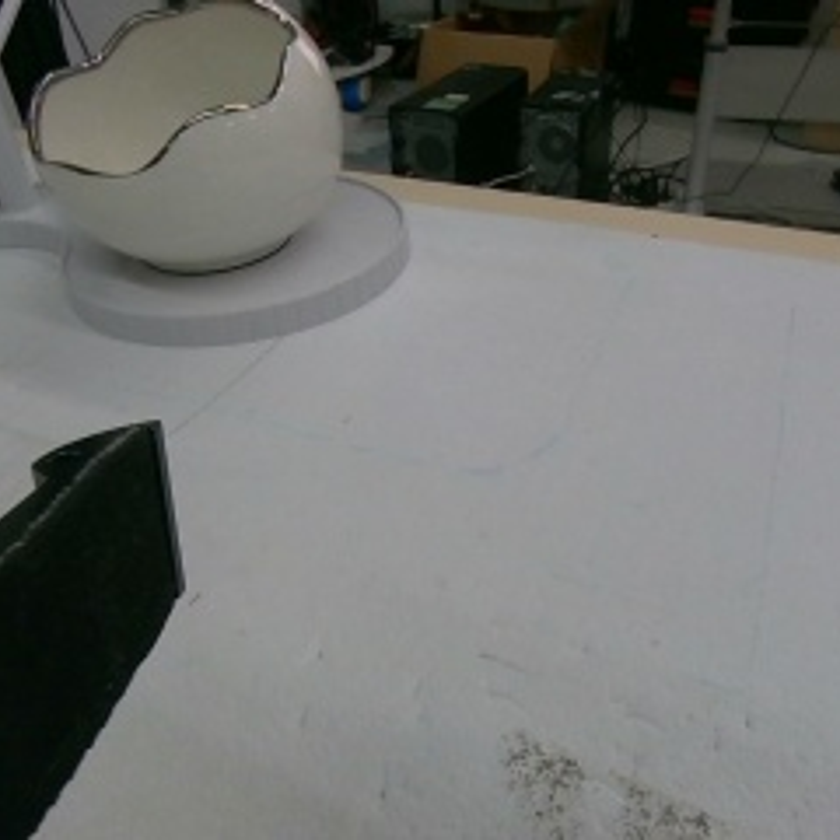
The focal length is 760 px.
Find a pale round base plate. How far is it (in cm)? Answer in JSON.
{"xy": [257, 302], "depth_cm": 32.4}
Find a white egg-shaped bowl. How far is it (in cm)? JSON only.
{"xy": [183, 131], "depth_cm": 28.2}
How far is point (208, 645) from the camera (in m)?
0.204
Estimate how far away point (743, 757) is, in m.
0.176
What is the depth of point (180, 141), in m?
0.283
